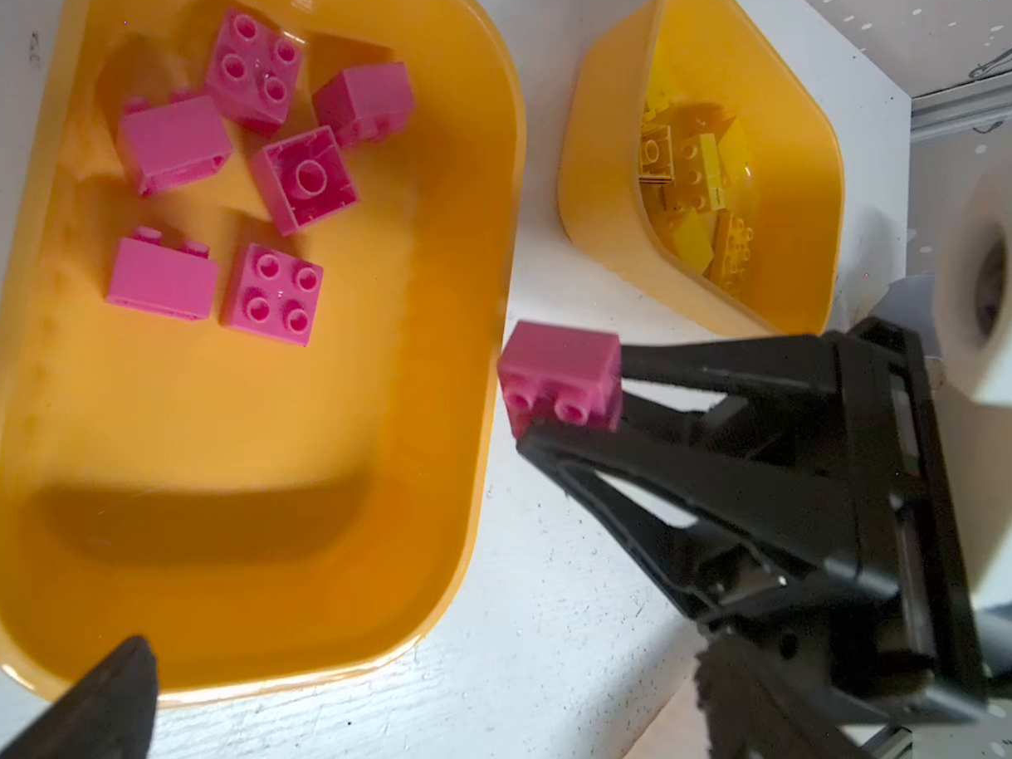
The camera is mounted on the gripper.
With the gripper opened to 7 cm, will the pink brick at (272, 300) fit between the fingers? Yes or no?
yes
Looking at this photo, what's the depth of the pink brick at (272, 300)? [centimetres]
22.0 cm
